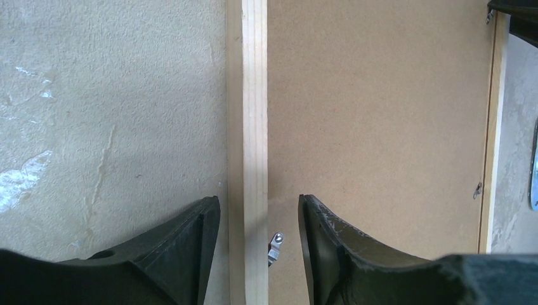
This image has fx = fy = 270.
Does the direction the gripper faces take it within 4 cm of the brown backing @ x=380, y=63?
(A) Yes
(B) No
B

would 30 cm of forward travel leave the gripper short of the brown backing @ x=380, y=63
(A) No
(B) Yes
A

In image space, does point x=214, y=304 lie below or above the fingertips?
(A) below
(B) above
A

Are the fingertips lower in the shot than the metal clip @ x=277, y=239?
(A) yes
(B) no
B

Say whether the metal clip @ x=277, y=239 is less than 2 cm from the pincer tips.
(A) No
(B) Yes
A

